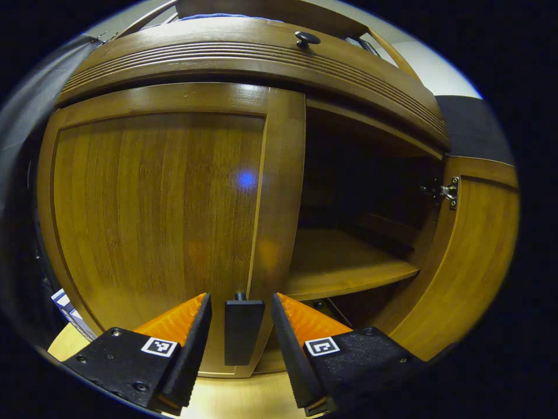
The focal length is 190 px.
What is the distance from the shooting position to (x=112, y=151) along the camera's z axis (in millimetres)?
96

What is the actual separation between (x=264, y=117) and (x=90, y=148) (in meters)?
0.15

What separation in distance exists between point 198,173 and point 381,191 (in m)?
0.38

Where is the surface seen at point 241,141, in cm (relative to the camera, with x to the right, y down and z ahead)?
(-2.6, -5.7, 12.6)

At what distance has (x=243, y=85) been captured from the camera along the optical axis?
111 millimetres

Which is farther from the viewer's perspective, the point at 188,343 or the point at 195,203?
the point at 195,203

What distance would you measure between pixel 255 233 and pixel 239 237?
1.4 cm

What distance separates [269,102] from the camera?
12.0 centimetres

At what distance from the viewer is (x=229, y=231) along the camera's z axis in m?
0.14

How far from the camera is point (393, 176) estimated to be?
327 millimetres

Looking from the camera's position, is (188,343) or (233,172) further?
(233,172)

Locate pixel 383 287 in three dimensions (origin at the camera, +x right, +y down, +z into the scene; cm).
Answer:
(23.0, 17.8, 31.5)

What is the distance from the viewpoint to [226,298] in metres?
0.15

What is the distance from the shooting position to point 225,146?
4.87 inches

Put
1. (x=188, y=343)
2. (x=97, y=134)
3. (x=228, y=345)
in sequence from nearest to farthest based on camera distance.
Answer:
(x=188, y=343), (x=97, y=134), (x=228, y=345)

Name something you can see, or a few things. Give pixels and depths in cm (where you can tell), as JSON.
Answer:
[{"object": "brown wooden shoe cabinet", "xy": [255, 54]}, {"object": "black knob", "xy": [307, 39]}, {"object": "shelf", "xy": [342, 264], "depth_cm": 25.2}]

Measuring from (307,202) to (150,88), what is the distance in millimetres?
441

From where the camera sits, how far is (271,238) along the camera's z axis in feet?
0.48
